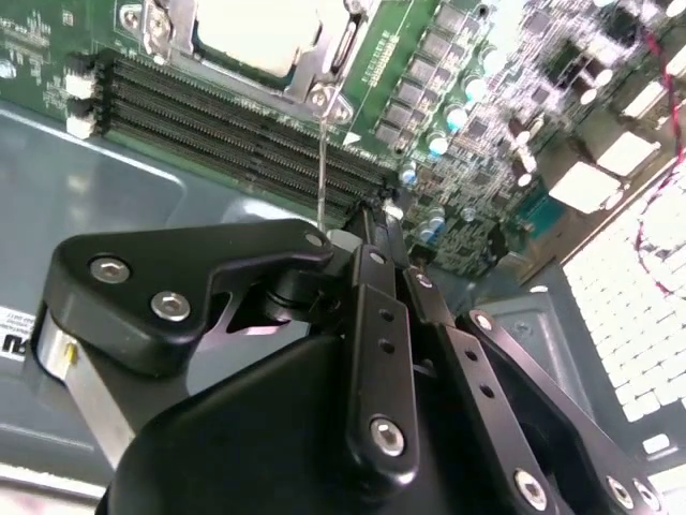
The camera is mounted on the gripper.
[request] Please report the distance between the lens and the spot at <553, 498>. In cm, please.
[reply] about 6.7 cm
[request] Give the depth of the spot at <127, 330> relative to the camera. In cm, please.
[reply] about 6.7 cm
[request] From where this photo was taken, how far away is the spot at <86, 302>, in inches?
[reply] about 2.7 in
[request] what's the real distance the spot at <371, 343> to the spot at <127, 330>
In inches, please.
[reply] about 1.7 in
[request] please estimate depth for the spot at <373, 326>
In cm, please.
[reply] about 8.8 cm
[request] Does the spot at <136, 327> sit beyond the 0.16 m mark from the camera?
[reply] no
